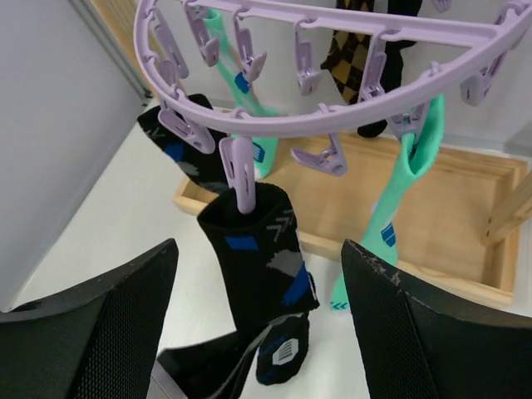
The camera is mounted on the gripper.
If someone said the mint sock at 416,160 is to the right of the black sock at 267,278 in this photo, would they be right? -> yes
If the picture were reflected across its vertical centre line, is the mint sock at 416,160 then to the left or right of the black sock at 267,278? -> left
